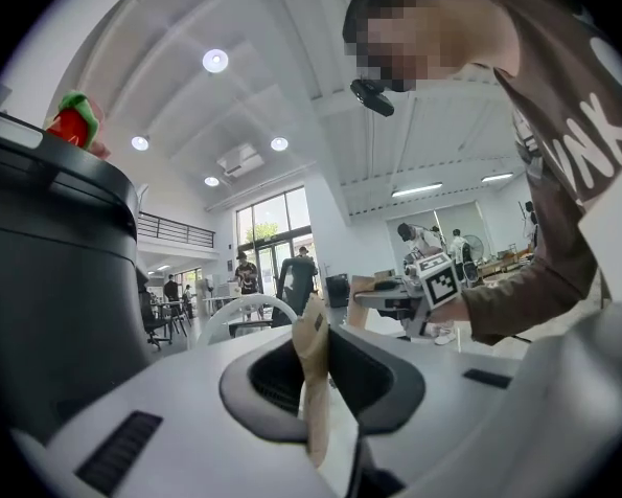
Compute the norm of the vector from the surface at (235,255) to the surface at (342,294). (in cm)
419.4 cm

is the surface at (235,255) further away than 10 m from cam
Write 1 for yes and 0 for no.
0

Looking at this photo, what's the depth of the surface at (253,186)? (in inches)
211.9 in

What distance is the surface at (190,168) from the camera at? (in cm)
493.8 cm

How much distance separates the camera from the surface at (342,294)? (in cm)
442.9 cm

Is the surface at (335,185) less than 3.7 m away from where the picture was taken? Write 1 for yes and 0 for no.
1

